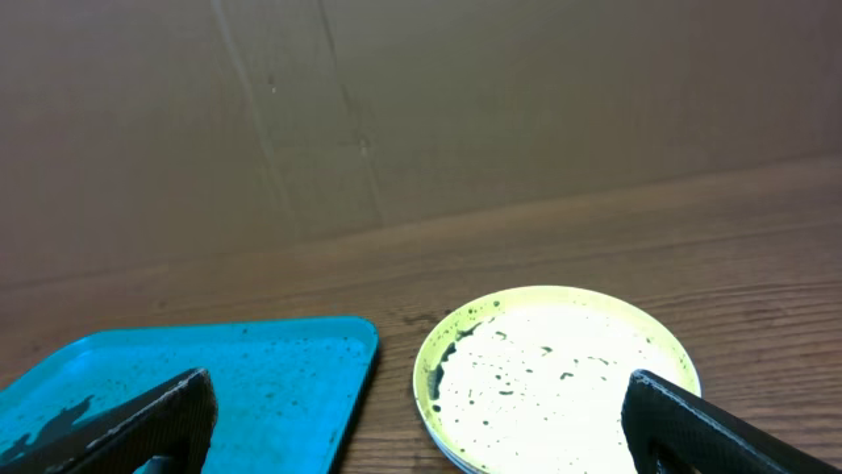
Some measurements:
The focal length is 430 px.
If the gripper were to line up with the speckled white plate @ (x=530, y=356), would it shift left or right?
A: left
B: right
B
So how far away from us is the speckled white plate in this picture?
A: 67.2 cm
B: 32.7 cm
B
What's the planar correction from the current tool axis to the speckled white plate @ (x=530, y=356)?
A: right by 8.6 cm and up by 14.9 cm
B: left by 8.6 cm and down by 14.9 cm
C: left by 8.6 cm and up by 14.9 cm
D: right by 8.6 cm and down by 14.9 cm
D
